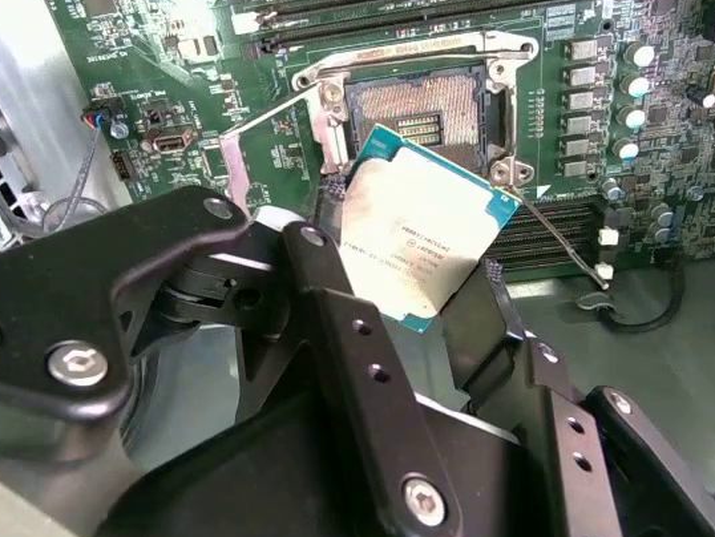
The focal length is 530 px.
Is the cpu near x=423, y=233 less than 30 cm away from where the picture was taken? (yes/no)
Yes

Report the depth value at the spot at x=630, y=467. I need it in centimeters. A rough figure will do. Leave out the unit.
10

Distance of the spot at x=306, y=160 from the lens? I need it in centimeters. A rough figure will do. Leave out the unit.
25

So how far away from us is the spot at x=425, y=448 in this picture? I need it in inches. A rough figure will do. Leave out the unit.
3

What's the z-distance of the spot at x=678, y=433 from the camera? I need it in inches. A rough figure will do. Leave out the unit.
8

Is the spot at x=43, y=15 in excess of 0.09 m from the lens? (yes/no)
Yes

